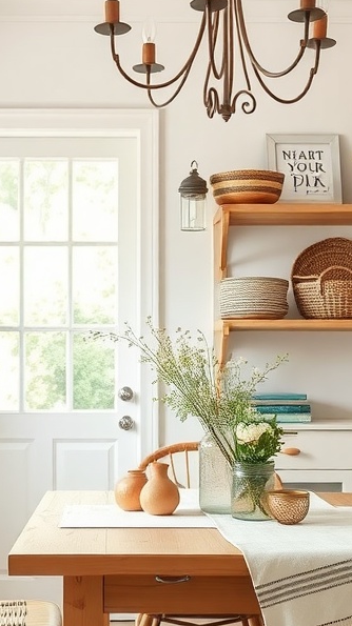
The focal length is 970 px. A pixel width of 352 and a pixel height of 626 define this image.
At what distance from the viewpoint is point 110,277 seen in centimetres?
431

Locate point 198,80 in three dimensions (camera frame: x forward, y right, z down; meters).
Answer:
(4.29, 0.10, -1.00)

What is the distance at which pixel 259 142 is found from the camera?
168 inches

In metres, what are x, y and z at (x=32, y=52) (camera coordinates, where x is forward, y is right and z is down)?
(4.25, -0.62, -1.11)

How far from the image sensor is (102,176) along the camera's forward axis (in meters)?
4.32

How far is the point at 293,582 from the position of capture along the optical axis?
6.45 feet

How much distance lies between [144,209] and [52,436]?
3.48ft

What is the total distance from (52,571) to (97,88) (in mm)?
2700

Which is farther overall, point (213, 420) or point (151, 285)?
point (151, 285)

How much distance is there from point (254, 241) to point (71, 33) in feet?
3.90

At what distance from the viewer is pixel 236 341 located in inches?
166

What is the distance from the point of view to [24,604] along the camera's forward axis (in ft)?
8.92

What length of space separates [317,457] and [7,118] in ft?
6.34

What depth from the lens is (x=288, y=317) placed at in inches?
166

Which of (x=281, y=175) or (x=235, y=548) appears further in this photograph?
(x=281, y=175)

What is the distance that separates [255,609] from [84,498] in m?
0.84

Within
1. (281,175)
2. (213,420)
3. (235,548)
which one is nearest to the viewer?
(235,548)

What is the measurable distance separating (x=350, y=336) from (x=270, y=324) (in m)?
0.53

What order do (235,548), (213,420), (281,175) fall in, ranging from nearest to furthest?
(235,548)
(213,420)
(281,175)

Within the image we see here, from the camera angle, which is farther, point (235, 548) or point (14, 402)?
point (14, 402)

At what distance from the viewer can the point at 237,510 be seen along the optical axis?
241 cm

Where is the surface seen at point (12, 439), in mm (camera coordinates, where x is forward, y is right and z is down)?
(4212, -715, 552)

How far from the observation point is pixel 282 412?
393cm
